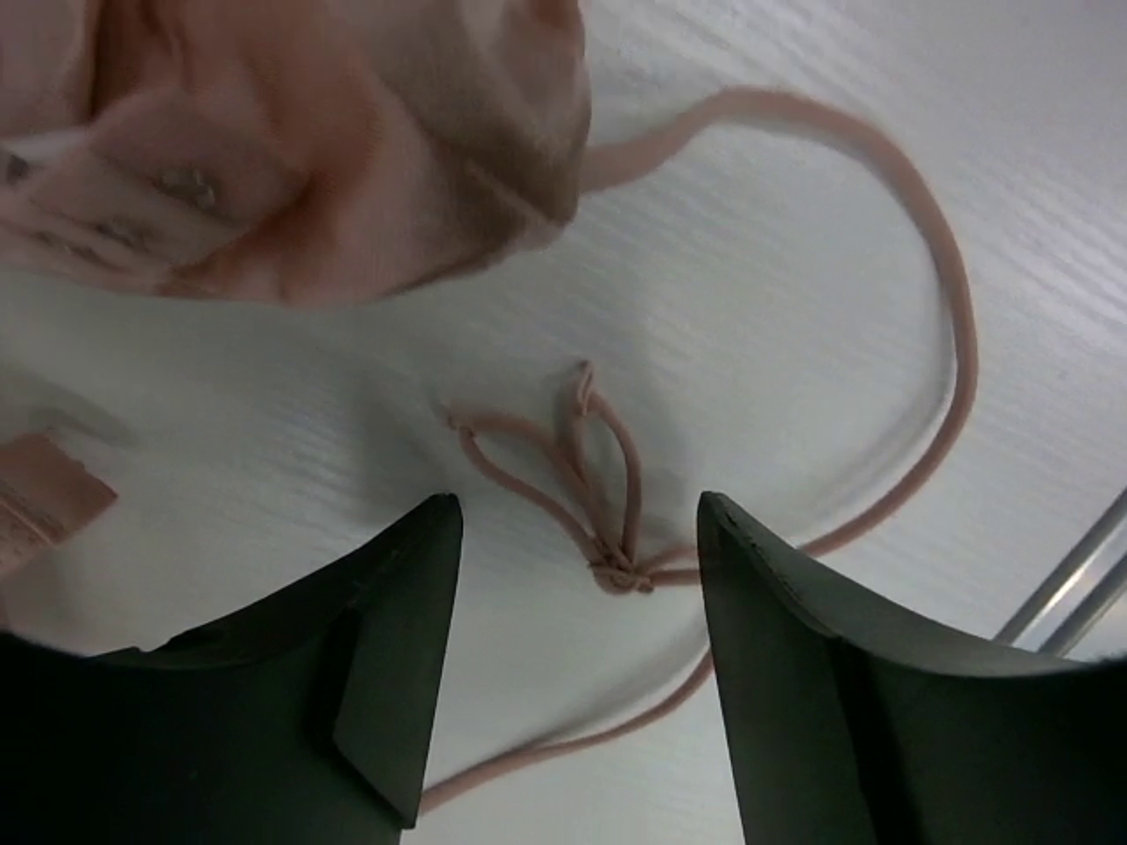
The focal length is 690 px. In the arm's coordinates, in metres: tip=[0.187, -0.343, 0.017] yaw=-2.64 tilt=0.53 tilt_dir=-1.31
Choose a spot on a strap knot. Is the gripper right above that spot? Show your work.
Strap knot: at (617, 567)
Where the gripper would land: (574, 504)
Offset right in the picture ~ 0.010 m
Offset up in the picture ~ -0.018 m
Picture right, in the arm's axes = (cos(yaw), sin(yaw)) = (cos(-2.64), sin(-2.64)) = (-0.877, -0.481)
Picture up, in the arm's axes = (-sin(yaw), cos(yaw)) = (0.481, -0.877)
Move = offset right * picture right + offset up * picture up = 0.010 * (-0.877, -0.481) + (-0.018) * (0.481, -0.877) = (-0.017, 0.011) m
New position = tip + move = (0.187, -0.343) + (-0.017, 0.011) = (0.170, -0.332) m
Length of the move = sqrt((-0.017)**2 + 0.011**2) = 0.02025 m
Lined up (within 0.02 m)? 0.02025 >= 0.02, so no
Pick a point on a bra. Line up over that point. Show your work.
Bra: at (300, 141)
Where the gripper would land: (574, 504)
Offset right in the picture ~ -0.034 m
Offset up in the picture ~ 0.073 m
Picture right, in the arm's axes = (cos(yaw), sin(yaw)) = (cos(-2.64), sin(-2.64)) = (-0.877, -0.481)
Picture up, in the arm's axes = (-sin(yaw), cos(yaw)) = (0.481, -0.877)
Move = offset right * picture right + offset up * picture up = -0.034 * (-0.877, -0.481) + 0.073 * (0.481, -0.877) = (0.065, -0.048) m
New position = tip + move = (0.187, -0.343) + (0.065, -0.048) = (0.252, -0.391) m
Length of the move = sqrt(0.065**2 + (-0.048)**2) = 0.081 m
Lined up already (within 0.02 m)? 0.081 >= 0.02, so no
